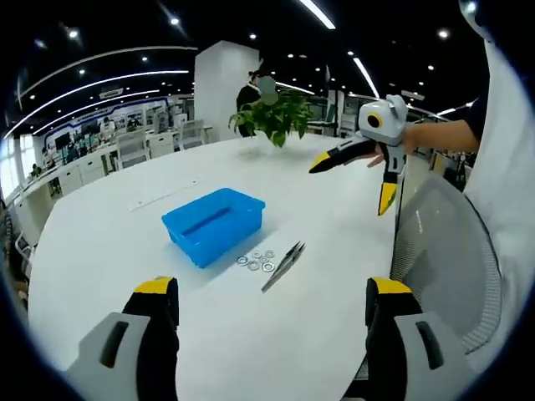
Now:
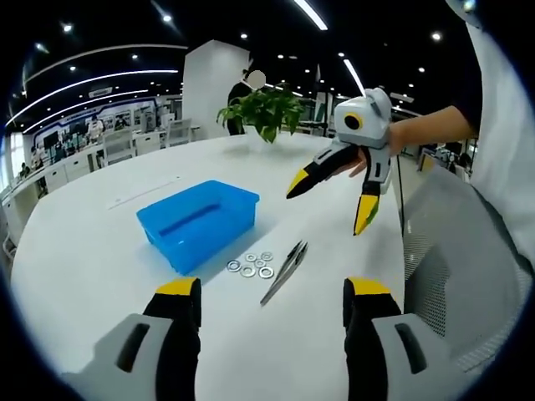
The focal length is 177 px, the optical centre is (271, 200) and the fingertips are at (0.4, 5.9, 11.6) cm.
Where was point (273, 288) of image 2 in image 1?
[272, 279]
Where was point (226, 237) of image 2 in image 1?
[236, 237]
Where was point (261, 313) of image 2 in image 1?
[261, 299]
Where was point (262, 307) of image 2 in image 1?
[263, 293]
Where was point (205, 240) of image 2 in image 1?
[219, 240]
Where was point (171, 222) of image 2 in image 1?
[192, 224]
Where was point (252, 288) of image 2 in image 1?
[256, 279]
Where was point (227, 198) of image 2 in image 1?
[238, 204]
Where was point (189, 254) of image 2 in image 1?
[207, 251]
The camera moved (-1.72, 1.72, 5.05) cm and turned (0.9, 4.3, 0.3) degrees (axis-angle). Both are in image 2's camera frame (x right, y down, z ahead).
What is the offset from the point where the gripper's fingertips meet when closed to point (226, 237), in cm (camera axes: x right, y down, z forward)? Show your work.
Same point in image 1: (236, 237)
Lens distortion: small
Corrected for the turn = (236, 237) rotated by (-0.9, -4.3, -0.3) degrees = (222, 241)
Shift in x = 222 - 226 = -4 px, too small to triangulate
Depth: about 24.2 cm
Right of the camera: about -6.4 cm
Down from the camera: about 5.3 cm
From the fingertips = (right, down, depth) - fingertips = (-6.4, 5.3, 24.2) - (0.4, 5.9, 11.6) = (-6.8, -0.6, 12.6) cm
Would closing now pinch that exact spot? no
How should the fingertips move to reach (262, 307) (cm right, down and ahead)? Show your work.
Same point in image 1: (263, 293)
Lens distortion: too large to triangulate
Depth: about 16.5 cm
Right of the camera: about -1.0 cm
Down from the camera: about 11.4 cm
From the fingertips = (right, down, depth) - fingertips = (-1.0, 11.4, 16.5) - (0.4, 5.9, 11.6) = (-1.4, 5.5, 4.9) cm
Would closing now pinch that exact spot? no
